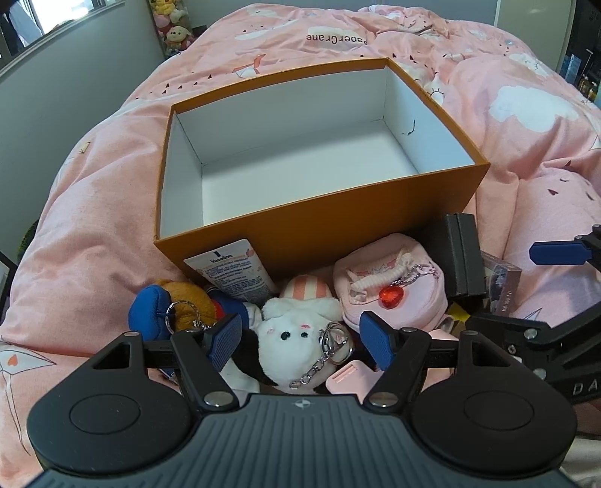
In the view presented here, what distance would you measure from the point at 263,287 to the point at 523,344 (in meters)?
0.205

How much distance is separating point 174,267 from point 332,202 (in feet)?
0.496

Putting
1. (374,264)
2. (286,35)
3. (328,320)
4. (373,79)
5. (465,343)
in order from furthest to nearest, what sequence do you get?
(286,35) > (373,79) > (374,264) > (328,320) > (465,343)

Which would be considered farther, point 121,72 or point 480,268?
point 121,72

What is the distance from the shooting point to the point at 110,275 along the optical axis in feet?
0.632

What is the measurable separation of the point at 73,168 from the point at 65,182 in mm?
23

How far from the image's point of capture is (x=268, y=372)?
185mm

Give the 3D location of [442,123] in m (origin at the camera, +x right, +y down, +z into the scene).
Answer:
(0.145, -0.133, 0.242)

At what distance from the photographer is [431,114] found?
9.98 inches

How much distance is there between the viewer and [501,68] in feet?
1.091

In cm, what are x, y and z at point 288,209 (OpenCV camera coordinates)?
(-0.9, -2.9, 18.9)

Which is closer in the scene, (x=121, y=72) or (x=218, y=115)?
(x=218, y=115)

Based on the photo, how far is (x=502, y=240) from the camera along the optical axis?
0.801ft

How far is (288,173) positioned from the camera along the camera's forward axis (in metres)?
0.354

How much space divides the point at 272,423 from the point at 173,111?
0.348m

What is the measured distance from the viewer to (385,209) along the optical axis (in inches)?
8.52

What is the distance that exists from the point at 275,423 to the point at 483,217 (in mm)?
313

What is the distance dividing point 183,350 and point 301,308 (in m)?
0.136

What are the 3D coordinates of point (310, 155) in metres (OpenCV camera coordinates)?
(0.011, -0.130, 0.364)

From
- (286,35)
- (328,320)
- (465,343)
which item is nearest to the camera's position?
(465,343)

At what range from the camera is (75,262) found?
0.600ft

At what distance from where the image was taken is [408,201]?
214 mm

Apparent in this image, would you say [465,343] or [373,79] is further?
[373,79]
